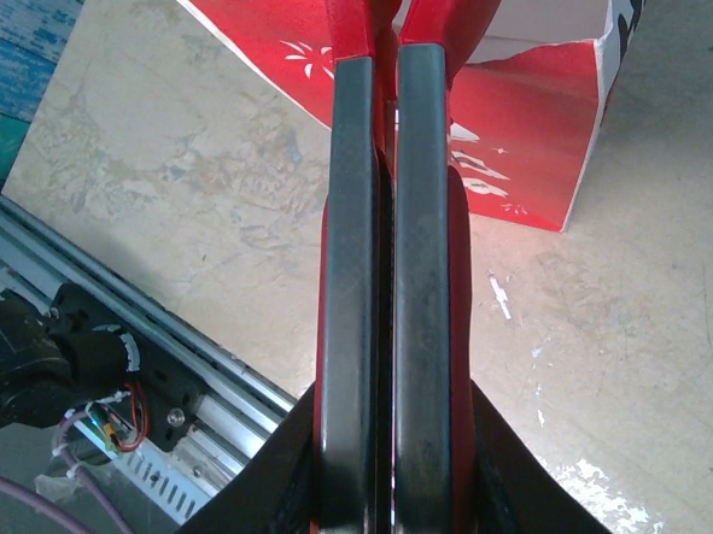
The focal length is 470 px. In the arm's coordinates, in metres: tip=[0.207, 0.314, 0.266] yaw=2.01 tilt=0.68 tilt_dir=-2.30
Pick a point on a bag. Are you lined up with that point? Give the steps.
Bag: pixel (532, 91)
Going straight down, the gripper lands at: (393, 402)
Error right in the image: about 0.030 m
Error up in the image: about 0.072 m
Image right, in the arm's axes = (cos(yaw), sin(yaw)) = (cos(2.01), sin(2.01)) = (-0.425, 0.905)
Image up, in the arm's axes = (-sin(yaw), cos(yaw)) = (-0.905, -0.425)
Move = error right * image right + error up * image up = 0.030 * (-0.425, 0.905) + 0.072 * (-0.905, -0.425) = (-0.078, -0.003) m
New position = tip + move = (0.207, 0.314) + (-0.078, -0.003) = (0.129, 0.311) m
Length of the move = sqrt((-0.078)^2 + (-0.003)^2) = 0.078 m
Lined up (within 0.02 m)? 0.078 >= 0.02, so no
